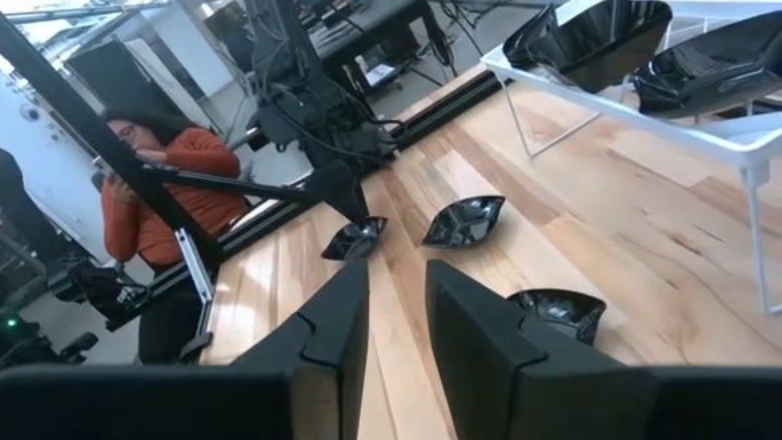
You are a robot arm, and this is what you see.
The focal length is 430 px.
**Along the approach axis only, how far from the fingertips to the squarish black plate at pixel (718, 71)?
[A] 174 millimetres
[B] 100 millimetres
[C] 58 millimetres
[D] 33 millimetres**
A

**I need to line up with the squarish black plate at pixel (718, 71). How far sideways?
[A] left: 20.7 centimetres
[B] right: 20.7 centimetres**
B

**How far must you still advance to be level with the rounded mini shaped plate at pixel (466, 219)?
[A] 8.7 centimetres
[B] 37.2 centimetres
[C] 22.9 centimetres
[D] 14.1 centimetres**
B

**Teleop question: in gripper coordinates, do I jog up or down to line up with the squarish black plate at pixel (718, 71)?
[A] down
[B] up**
B

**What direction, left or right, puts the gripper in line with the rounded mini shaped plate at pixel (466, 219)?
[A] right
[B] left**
A

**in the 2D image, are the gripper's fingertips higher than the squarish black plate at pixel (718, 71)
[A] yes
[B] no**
B

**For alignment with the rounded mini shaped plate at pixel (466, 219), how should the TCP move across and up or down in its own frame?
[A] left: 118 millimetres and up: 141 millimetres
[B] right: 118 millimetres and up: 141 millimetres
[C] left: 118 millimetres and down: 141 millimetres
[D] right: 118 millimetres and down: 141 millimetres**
D

